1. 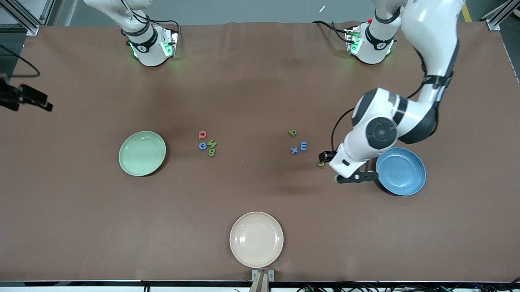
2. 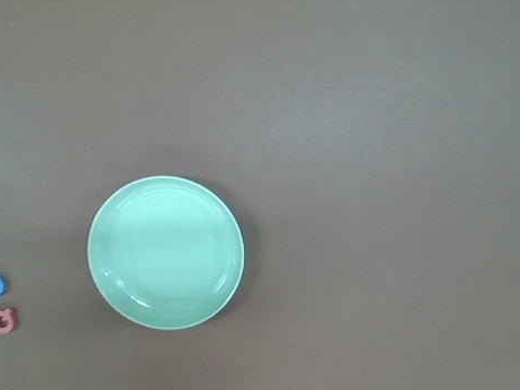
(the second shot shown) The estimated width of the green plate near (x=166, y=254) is twenty centimetres.
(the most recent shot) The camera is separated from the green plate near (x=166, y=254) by fifty-six centimetres.
